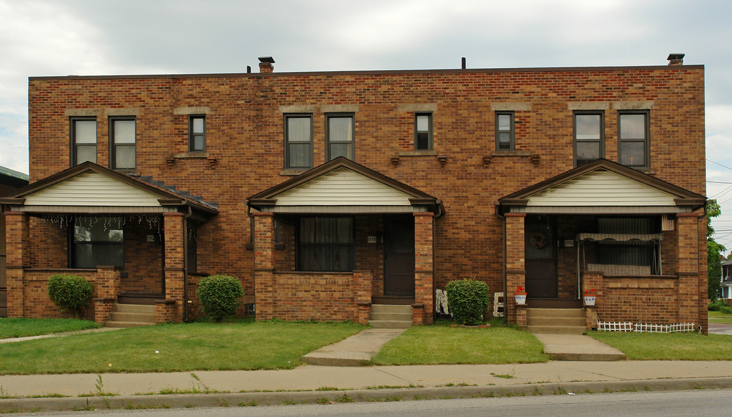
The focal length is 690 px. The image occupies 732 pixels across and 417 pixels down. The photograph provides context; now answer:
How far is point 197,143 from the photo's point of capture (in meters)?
20.6

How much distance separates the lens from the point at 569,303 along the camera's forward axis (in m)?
17.6

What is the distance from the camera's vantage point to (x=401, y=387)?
364 inches

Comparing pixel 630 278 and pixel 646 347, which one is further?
pixel 630 278

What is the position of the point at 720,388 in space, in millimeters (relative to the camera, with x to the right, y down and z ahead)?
(5081, 2584, 10010)

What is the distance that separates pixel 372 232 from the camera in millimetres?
19861

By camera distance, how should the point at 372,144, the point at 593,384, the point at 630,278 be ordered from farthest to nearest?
the point at 372,144, the point at 630,278, the point at 593,384

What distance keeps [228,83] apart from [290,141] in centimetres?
253

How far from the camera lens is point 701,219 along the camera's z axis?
785 inches

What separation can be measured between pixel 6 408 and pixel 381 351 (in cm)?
613

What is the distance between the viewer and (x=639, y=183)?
17224 mm

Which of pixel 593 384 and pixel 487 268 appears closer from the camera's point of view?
pixel 593 384

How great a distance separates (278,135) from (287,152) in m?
0.56

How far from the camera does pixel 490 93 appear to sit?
65.5 feet

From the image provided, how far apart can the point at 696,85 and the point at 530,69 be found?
4.61 m

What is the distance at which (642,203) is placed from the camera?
1715 centimetres

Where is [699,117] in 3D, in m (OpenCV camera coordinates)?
(9.40, -2.58, 19.52)

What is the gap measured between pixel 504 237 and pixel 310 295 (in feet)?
17.0

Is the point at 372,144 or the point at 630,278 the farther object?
the point at 372,144

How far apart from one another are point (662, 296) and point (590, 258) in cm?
267

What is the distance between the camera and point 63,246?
20.3 m

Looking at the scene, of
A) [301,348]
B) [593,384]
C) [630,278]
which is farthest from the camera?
[630,278]

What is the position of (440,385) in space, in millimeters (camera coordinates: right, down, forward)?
(1021, 2416, 9460)
